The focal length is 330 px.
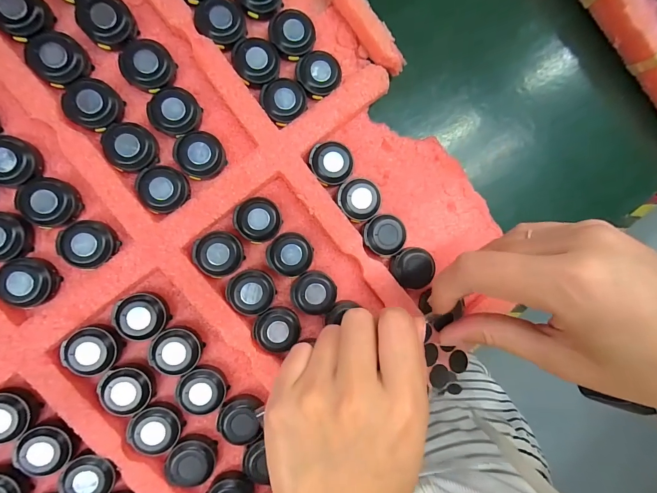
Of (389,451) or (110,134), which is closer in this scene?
(389,451)

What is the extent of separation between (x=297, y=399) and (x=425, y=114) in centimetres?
22.8

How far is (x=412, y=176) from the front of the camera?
0.804ft

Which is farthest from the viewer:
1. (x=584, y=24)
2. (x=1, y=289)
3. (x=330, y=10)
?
(x=584, y=24)

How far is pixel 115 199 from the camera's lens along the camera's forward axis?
0.202 metres

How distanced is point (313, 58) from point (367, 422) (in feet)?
0.714

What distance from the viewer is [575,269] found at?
126 millimetres

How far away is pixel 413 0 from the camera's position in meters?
0.269

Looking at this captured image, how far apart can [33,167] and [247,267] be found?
5.45 inches

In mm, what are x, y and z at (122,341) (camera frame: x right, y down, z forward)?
(-131, 60, 209)

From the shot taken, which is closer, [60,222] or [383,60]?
[60,222]

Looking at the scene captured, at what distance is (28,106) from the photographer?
0.194 m

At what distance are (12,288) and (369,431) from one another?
214 mm

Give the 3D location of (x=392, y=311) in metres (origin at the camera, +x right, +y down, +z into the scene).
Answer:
(0.033, 0.033, 0.169)

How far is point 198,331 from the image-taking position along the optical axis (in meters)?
0.220

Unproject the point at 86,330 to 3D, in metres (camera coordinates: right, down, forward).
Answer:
(-0.150, 0.052, 0.204)

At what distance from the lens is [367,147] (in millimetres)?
239

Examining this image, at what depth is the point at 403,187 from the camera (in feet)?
0.800

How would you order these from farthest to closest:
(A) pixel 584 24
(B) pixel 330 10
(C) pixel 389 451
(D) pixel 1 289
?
(A) pixel 584 24 > (B) pixel 330 10 > (D) pixel 1 289 > (C) pixel 389 451

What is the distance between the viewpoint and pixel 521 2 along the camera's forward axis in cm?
28.1

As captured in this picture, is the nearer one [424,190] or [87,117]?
[87,117]

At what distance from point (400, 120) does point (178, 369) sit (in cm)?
23.9
